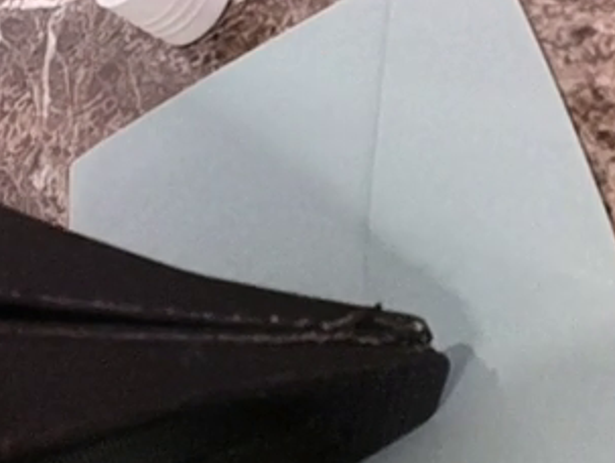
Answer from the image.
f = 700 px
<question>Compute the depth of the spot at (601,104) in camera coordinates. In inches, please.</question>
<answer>3.7 in</answer>
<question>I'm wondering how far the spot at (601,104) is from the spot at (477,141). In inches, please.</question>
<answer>0.8 in</answer>
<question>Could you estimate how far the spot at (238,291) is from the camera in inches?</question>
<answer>3.2 in</answer>
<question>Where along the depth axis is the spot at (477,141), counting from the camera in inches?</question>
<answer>4.1 in</answer>
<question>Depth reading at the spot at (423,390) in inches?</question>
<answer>3.5 in</answer>
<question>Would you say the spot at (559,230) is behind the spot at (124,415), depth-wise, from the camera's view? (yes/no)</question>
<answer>yes</answer>
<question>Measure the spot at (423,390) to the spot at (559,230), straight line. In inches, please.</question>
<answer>1.2 in</answer>
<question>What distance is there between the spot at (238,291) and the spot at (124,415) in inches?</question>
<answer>0.9 in</answer>
